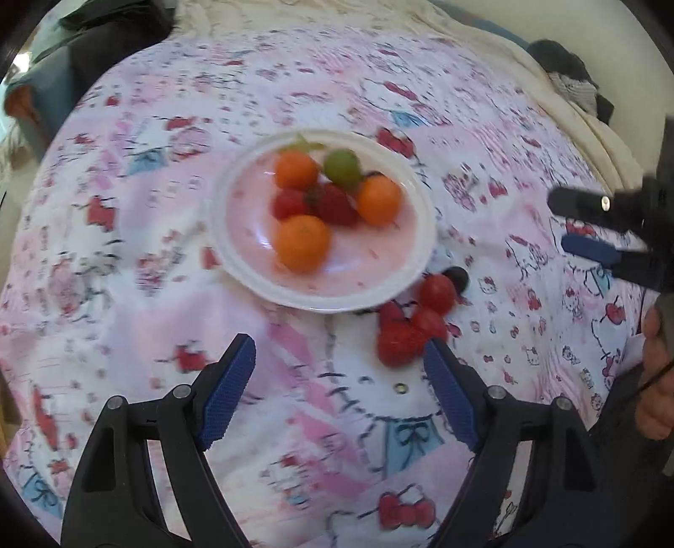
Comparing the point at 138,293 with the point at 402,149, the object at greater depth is the point at 402,149.
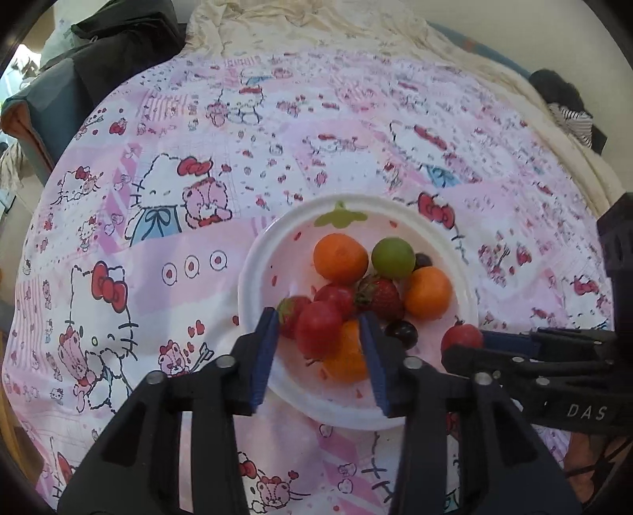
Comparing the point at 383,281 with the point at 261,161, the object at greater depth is the point at 261,161.
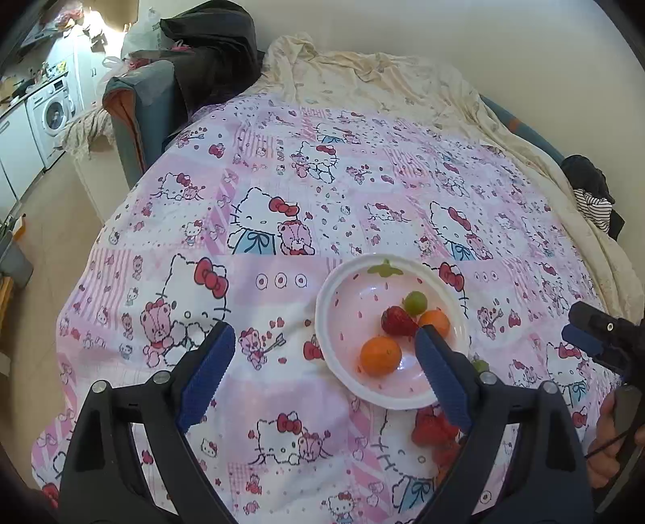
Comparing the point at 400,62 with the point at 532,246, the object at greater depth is the point at 400,62.
